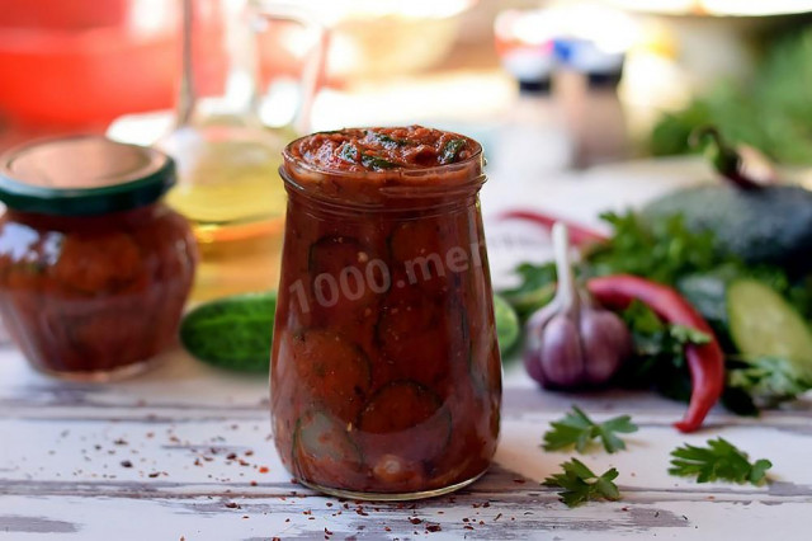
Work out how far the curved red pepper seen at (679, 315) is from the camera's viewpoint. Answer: 0.720 m
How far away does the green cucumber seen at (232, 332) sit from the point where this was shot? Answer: 0.720 m
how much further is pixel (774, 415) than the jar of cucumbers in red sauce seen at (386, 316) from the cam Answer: 0.093 m
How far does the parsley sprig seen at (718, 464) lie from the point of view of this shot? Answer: 0.635 m
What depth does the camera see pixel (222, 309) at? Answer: 0.731 m
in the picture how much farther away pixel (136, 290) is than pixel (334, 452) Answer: 0.095 m
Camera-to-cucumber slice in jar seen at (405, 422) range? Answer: 0.599 m
